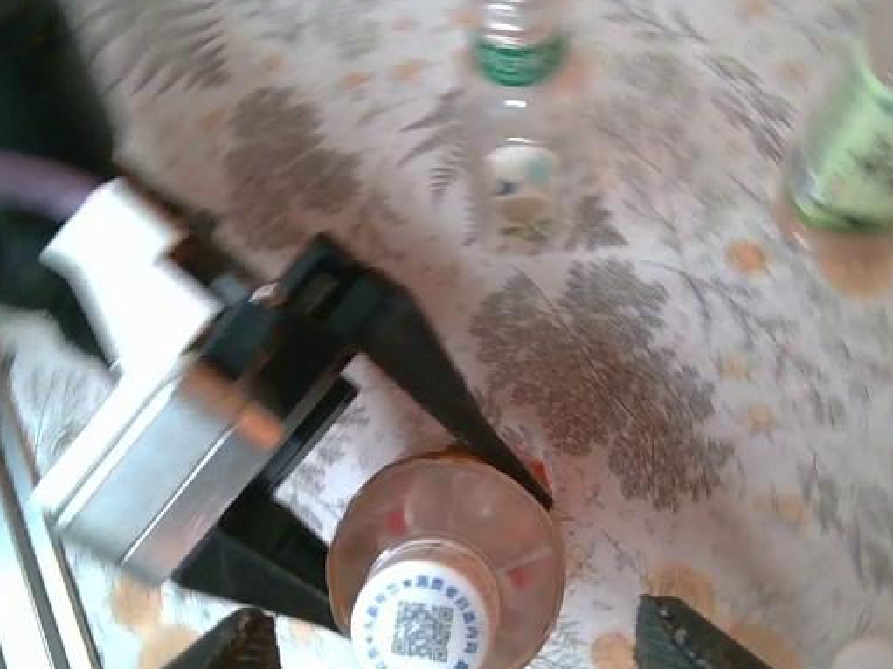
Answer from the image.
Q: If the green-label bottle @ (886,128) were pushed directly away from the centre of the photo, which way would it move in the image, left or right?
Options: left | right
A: right
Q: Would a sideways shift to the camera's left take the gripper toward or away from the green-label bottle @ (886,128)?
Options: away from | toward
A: away from
